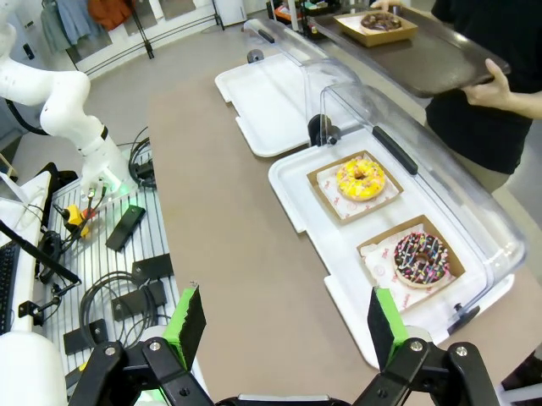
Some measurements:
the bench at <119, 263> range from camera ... 0.749 meters
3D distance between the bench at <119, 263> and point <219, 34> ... 3.208 meters
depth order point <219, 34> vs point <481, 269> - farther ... Point <219, 34>
